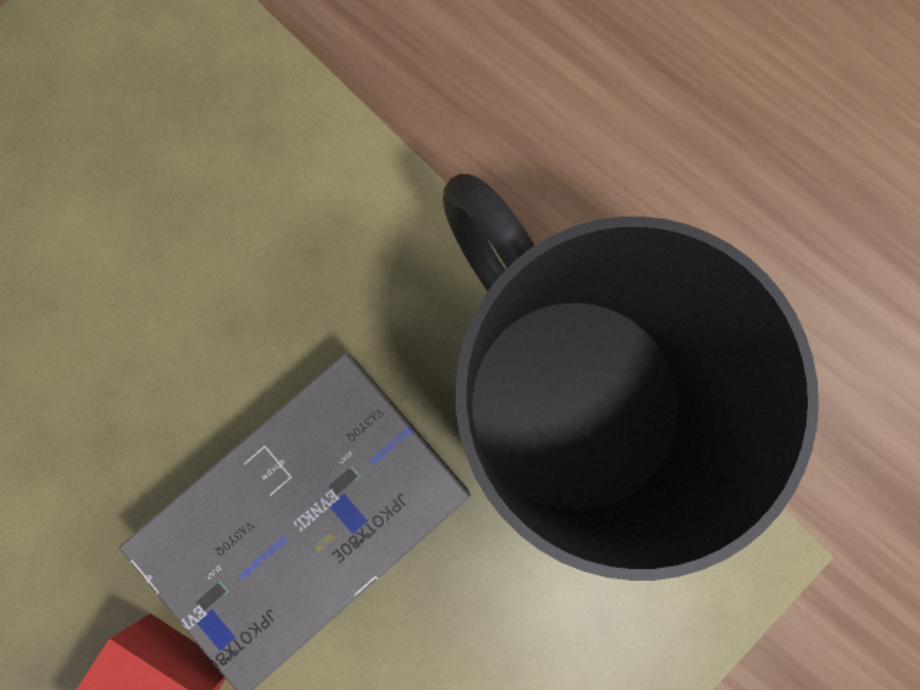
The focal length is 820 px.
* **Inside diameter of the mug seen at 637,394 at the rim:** 8.5 centimeters
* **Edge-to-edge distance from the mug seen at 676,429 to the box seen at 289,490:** 0.9 centimeters
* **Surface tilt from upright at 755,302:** 2°
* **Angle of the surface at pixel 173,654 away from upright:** 0°
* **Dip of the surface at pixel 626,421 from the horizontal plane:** 0°
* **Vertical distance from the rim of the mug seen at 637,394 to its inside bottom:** 10.1 centimeters
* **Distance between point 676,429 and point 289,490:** 14.1 centimeters
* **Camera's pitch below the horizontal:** 84°
